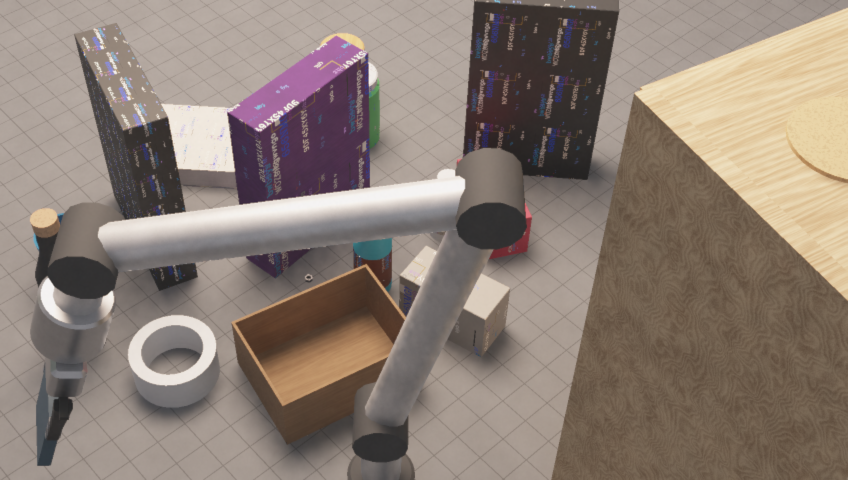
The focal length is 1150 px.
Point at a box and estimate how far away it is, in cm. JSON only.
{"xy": [539, 81], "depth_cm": 156.4}
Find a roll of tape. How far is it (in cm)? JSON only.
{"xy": [168, 339], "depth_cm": 145.5}
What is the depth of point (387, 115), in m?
1.779
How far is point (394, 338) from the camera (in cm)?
146.9
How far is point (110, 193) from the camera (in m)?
1.652
